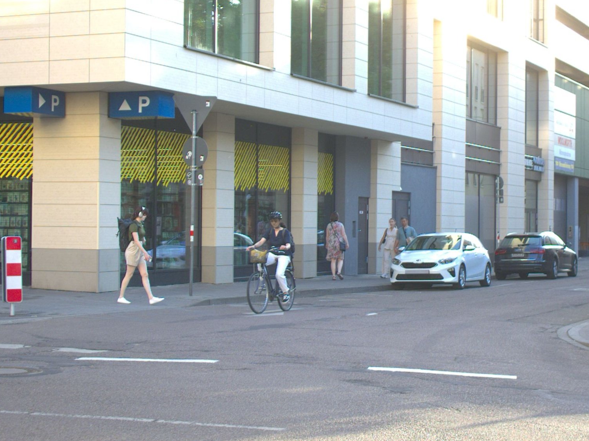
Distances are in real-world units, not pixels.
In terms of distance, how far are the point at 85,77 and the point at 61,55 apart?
644 millimetres

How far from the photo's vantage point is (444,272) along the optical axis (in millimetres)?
32474

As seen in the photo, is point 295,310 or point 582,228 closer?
point 295,310

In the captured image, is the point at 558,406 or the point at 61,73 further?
the point at 61,73

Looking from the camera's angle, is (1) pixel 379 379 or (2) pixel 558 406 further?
(1) pixel 379 379

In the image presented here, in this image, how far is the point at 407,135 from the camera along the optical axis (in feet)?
119

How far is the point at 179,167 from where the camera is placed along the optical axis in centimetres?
2844

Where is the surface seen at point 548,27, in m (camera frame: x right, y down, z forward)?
(10.99, -8.29, 57.64)

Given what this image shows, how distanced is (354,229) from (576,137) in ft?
89.8

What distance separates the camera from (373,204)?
38.1m

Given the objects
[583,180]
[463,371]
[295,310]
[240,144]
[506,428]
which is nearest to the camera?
[506,428]

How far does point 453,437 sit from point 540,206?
4919 cm

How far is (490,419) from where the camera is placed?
10804mm

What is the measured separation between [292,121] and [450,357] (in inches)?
552

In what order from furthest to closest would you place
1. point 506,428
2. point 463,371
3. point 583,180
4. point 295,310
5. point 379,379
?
point 583,180 → point 295,310 → point 463,371 → point 379,379 → point 506,428

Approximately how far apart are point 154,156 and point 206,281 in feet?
11.7

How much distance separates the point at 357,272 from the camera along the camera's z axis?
36.9m

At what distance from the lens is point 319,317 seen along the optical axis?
2413cm

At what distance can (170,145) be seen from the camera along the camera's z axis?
28108 millimetres

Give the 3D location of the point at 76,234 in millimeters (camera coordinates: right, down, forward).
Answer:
(-4176, 268, 25646)

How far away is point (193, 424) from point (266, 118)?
19.7 metres

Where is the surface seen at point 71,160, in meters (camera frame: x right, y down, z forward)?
(-4.29, -1.14, 25.70)

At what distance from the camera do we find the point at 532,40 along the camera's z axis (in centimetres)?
5310
